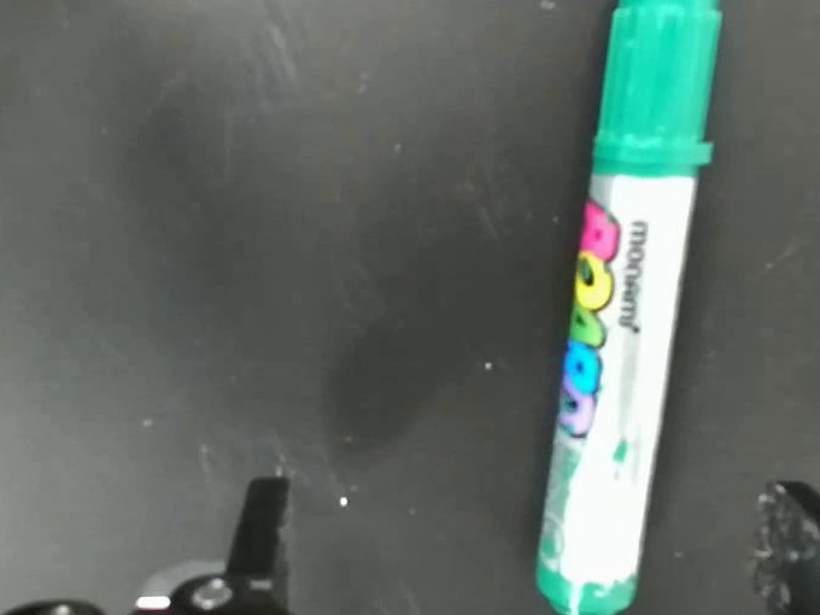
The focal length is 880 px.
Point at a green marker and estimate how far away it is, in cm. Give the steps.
Position in the image: (631, 309)
Edge pixels: (574, 286), (679, 301)
Size in pixels = √((679 - 574)² + (301 - 286)²) = 106 px
True size ≈ 1.8 cm
Depth = focal length × true size / size in pixels = 880 × 1.8 / 106 = 14.9 cm
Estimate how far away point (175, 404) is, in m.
0.17
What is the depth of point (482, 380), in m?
0.17
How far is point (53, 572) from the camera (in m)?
0.19
